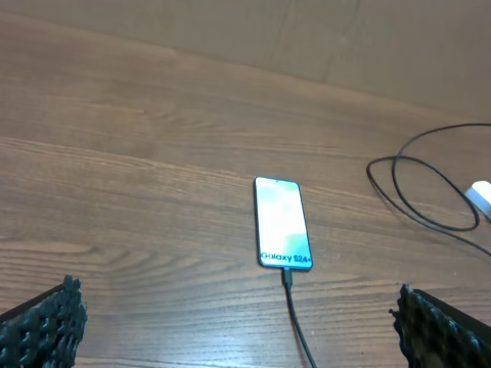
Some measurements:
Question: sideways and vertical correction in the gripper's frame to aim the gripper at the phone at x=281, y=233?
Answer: Right by 5.4 cm; down by 19.6 cm.

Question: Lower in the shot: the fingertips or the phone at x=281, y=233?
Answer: The fingertips.

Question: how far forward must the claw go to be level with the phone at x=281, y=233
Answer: 32.0 cm.

